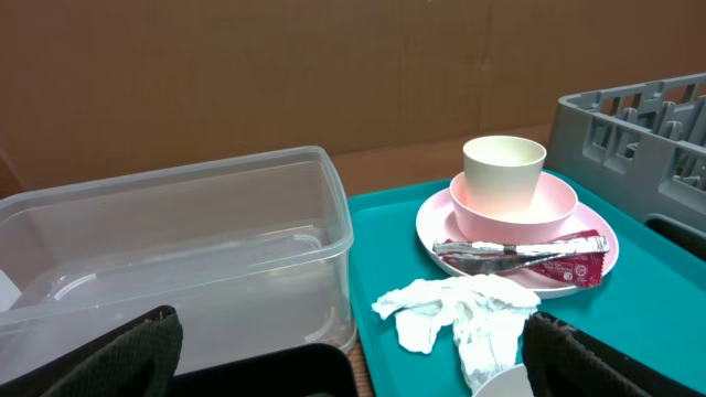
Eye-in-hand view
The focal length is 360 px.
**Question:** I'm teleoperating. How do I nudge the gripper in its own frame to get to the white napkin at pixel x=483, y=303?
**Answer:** Right 0.101 m, down 0.122 m, forward 0.142 m.

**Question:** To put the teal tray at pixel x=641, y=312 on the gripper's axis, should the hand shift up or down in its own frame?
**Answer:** Down.

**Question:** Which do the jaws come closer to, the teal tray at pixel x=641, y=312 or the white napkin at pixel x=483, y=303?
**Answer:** The white napkin.

